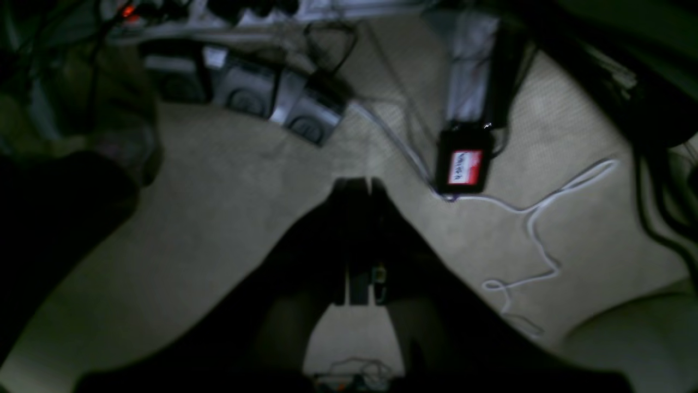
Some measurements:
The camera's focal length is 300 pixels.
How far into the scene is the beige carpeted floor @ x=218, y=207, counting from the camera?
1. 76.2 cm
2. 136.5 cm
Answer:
1.
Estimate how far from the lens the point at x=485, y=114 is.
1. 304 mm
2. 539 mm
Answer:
2.
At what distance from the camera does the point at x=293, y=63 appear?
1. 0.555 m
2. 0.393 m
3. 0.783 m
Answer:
1.
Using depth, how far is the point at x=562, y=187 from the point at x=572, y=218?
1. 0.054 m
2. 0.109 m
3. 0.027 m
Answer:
2.
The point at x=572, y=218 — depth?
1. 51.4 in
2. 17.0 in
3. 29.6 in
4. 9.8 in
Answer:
3.
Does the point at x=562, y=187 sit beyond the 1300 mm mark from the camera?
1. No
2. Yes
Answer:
1.
